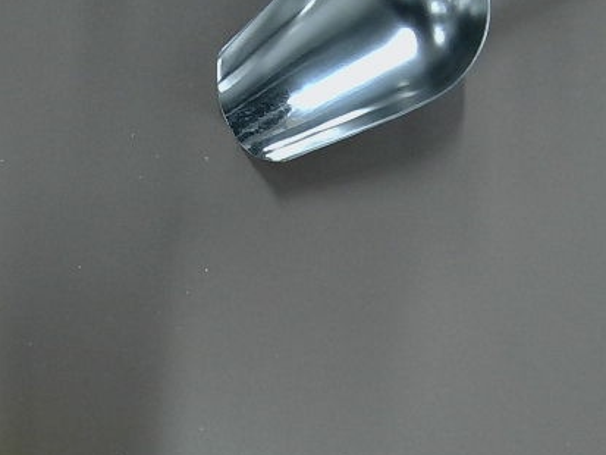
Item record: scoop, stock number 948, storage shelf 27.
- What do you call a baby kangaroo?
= A joey
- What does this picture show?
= It shows a shiny metal scoop lying on a plain grey surface, partly cut off by the top edge of the photo.
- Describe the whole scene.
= A plain grey surface fills most of the view, with small pale specks scattered on it. Near the top is a shiny, curved metal scoop, partly out of frame, with bright reflections on it. The rest of the surface is empty, with some soft shadows.
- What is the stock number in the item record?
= 948
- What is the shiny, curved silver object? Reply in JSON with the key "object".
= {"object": "metal scoop"}
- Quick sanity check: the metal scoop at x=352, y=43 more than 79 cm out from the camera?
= No.
